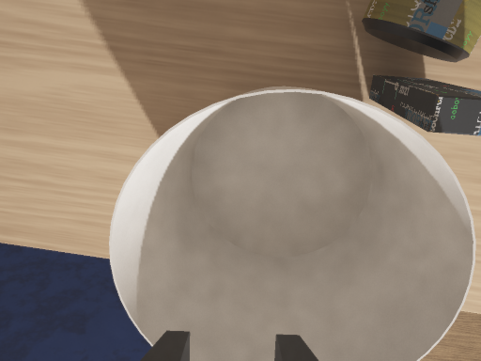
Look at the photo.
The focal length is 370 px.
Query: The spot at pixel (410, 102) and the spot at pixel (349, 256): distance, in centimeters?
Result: 13.6 centimetres
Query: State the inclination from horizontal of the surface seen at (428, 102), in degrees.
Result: 90°
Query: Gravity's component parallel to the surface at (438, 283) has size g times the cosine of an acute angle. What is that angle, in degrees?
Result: 5°
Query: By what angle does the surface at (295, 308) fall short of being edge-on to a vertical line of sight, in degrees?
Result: 6°
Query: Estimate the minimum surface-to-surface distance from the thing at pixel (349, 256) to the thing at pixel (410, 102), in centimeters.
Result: 0.7 centimetres
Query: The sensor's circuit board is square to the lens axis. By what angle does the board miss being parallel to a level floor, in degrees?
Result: 21°
